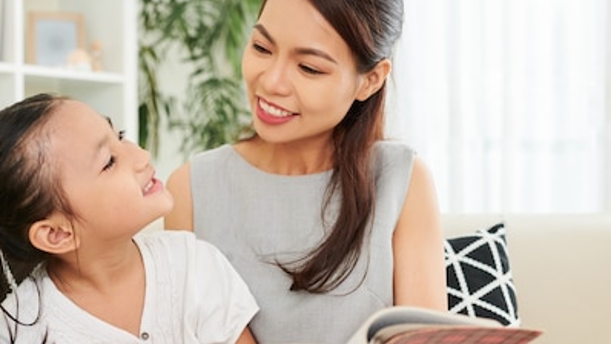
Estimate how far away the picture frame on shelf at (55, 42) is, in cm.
341.0
